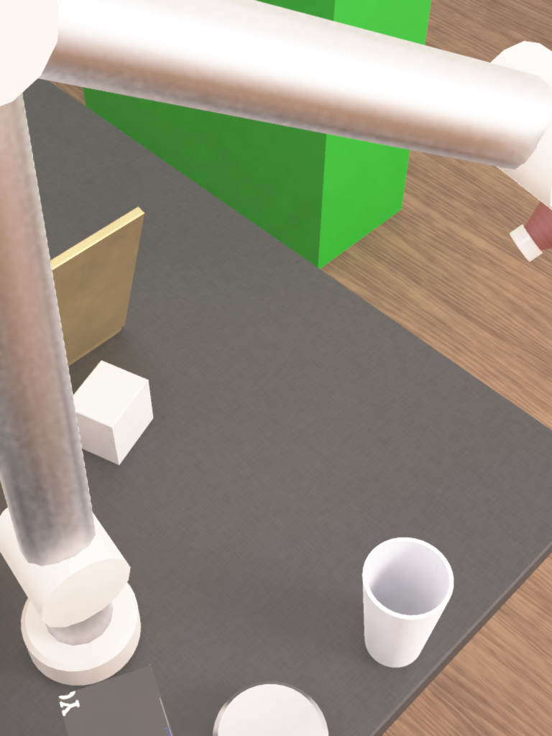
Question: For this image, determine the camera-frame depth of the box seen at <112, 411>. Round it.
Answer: I'd say 36 inches.

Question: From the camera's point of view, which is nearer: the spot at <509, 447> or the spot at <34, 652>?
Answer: The spot at <34, 652> is closer to the camera.

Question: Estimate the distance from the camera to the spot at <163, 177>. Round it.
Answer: 47 inches, roughly.

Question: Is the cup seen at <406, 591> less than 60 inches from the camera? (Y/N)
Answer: Y

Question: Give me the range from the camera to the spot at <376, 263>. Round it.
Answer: It's about 79 inches away.

